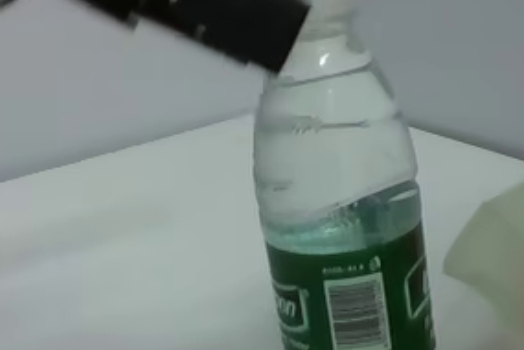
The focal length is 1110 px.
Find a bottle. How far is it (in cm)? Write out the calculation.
Pixel: (335, 153)
Edges: (260, 212), (417, 193)
Apparent size = √((417 − 260)² + (212 − 193)²) = 158 px
Actual size ≈ 5.7 cm
Depth = focal length × actual size ÷ apparent size = 1110 × 5.7 ÷ 158 = 40.0 cm
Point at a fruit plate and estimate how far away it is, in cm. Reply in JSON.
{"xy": [523, 245], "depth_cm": 47.8}
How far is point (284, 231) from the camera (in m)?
0.396
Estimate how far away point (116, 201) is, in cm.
75.3
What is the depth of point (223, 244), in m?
0.650
